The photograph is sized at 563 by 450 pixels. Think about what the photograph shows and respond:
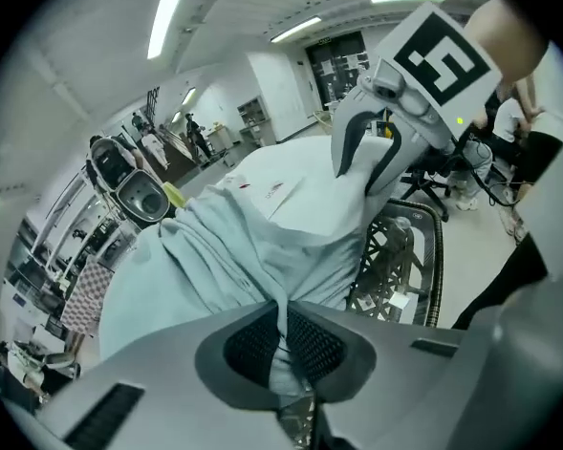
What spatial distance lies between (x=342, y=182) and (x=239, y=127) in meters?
4.770

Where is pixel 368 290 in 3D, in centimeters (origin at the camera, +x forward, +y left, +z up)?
(18.8, -13.3, -10.0)

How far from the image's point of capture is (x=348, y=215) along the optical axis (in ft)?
0.454

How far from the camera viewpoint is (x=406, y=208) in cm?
24.5

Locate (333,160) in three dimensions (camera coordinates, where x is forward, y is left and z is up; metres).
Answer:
(0.173, -0.066, 0.084)

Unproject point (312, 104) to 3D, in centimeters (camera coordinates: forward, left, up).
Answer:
(379.7, -95.3, 385.0)

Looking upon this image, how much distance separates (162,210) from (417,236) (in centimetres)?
154.3

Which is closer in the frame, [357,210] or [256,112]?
[357,210]

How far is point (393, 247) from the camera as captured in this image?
0.214 metres

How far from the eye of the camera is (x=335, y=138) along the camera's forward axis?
0.152m

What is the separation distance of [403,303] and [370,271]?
2.81 inches

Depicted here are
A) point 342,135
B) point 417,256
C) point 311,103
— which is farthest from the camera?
point 311,103

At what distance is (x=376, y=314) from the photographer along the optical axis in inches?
6.34

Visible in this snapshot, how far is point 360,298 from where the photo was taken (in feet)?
0.607

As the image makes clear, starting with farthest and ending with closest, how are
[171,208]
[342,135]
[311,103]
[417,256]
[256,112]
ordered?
[311,103] > [256,112] > [171,208] > [417,256] > [342,135]

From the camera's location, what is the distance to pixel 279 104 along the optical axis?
3.044m

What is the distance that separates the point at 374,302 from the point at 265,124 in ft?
12.972

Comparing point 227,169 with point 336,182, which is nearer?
point 336,182

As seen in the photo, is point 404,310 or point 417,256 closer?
point 404,310

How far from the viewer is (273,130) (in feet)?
10.785

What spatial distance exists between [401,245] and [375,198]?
12.3 cm

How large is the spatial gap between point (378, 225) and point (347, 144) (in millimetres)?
181

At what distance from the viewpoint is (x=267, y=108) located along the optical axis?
9.408ft
